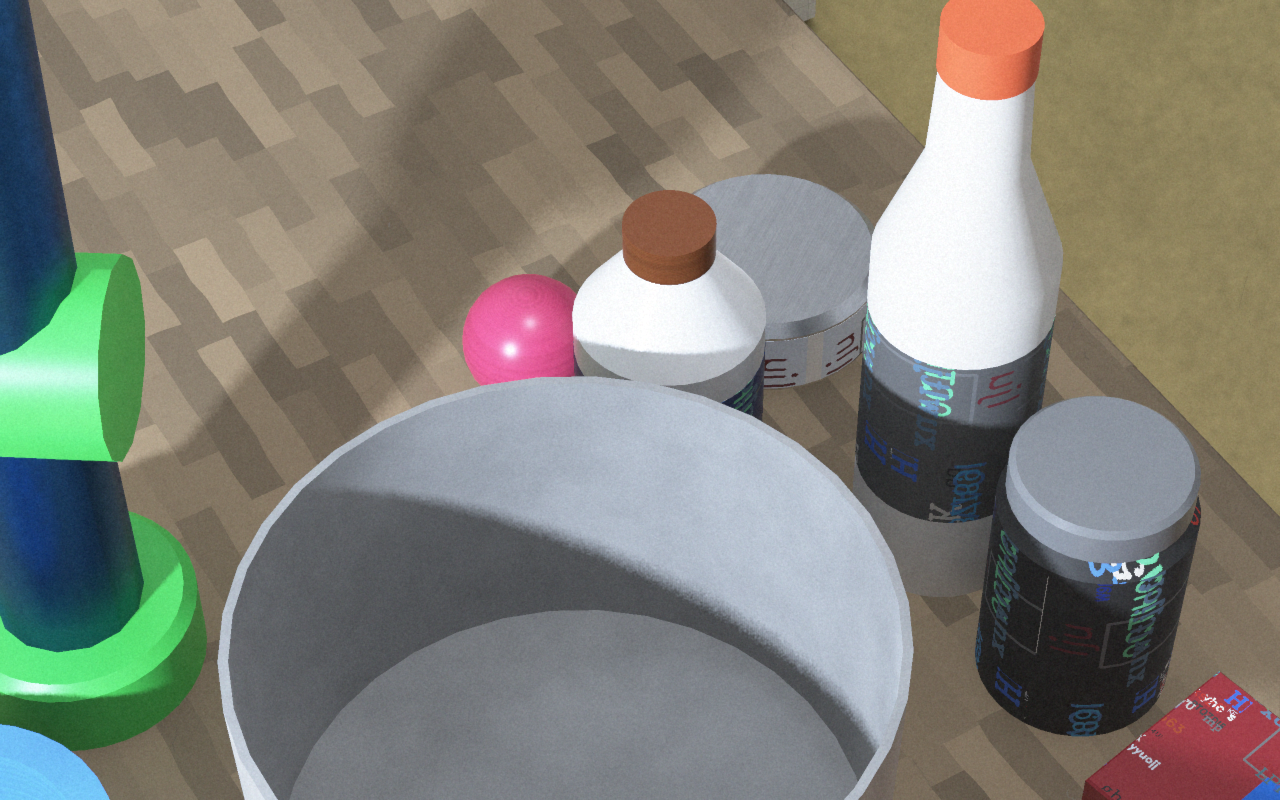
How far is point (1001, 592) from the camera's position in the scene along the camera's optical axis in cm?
90.0

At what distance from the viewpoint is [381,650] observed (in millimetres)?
940

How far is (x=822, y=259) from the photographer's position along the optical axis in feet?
3.387

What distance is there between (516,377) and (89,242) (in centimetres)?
19.6

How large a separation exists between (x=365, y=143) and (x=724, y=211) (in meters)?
0.163

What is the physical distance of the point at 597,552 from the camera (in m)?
0.943

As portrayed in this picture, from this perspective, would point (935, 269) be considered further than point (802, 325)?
No

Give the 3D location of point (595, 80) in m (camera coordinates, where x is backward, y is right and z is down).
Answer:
(-1.151, -0.018, -0.129)

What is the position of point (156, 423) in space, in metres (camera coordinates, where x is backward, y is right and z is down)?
(-1.028, -0.175, 0.009)

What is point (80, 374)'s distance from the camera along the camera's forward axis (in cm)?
81.5

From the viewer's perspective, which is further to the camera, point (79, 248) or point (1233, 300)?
point (1233, 300)

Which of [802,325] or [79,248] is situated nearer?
[802,325]

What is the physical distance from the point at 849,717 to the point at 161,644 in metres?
0.223

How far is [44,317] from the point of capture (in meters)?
0.814

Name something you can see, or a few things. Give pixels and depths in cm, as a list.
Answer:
- ball [520, 330]: 99.8 cm
- jar [1087, 565]: 86.7 cm

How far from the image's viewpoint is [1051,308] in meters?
0.889

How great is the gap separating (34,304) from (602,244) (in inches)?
12.69

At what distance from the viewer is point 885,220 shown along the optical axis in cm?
88.4
